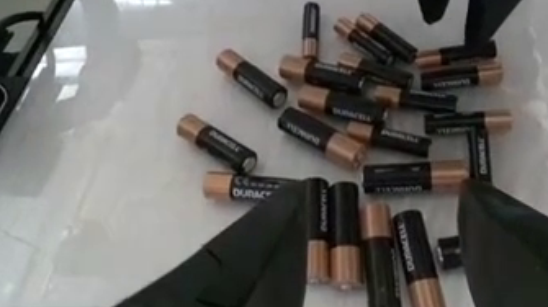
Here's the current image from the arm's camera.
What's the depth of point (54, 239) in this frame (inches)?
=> Roughly 11.5 in.
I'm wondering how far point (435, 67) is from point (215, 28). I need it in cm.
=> Around 14.5 cm, point to point.
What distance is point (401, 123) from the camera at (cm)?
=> Its depth is about 27.2 cm.
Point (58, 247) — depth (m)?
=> 0.290 m, roughly.
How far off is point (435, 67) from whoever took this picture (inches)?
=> Maybe 11.0 in.
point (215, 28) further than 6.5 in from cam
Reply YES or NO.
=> YES.
